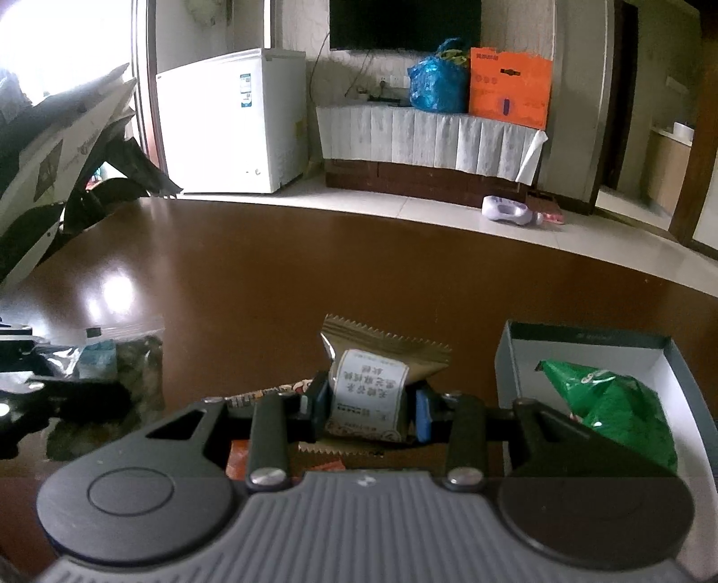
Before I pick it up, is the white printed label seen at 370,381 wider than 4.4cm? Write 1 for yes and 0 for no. 0
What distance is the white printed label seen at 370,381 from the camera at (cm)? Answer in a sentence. From the viewpoint of this photo, the white printed label seen at 370,381 is 12.4cm away.
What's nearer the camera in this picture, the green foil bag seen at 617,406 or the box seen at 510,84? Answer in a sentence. Of the two, the green foil bag seen at 617,406 and the box seen at 510,84, the one nearest the camera is the green foil bag.
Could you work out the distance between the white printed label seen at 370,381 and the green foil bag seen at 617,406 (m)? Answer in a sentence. The straight-line distance between the white printed label seen at 370,381 and the green foil bag seen at 617,406 is 0.137m.
